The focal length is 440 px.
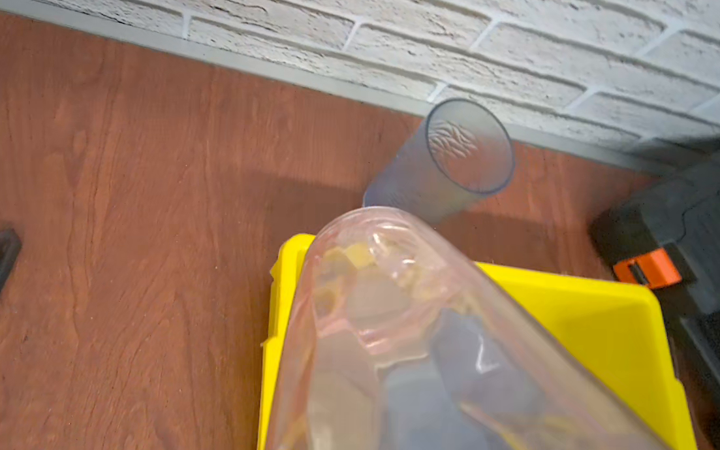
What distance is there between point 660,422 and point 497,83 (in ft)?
1.182

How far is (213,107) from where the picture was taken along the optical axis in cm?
46.8

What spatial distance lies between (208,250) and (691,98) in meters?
0.583

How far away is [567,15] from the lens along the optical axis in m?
0.494

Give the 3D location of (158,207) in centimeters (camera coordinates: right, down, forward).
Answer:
(-20.1, -1.6, 40.5)

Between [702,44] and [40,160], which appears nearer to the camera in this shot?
[40,160]

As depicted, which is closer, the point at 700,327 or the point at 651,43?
the point at 651,43

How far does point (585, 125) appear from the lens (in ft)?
2.142

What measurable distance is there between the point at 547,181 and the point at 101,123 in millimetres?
553

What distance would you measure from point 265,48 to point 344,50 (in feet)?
0.300

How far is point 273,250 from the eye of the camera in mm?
445

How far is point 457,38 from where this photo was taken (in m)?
0.513

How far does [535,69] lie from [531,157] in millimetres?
120

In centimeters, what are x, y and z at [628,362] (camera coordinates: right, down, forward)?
(24.7, 12.4, 48.5)

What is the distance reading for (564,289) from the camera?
449 millimetres

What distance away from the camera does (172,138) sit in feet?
1.428

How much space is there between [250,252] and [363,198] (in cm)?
14.3

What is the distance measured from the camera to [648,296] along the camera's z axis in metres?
0.484

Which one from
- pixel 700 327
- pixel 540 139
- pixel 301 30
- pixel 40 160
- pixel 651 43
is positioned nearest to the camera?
pixel 40 160

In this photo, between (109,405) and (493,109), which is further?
(493,109)

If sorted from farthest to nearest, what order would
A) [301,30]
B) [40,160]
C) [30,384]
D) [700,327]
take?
[700,327], [301,30], [40,160], [30,384]

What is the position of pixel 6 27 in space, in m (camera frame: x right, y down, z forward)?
(-0.368, -0.195, 0.393)

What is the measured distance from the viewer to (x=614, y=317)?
1.639 ft
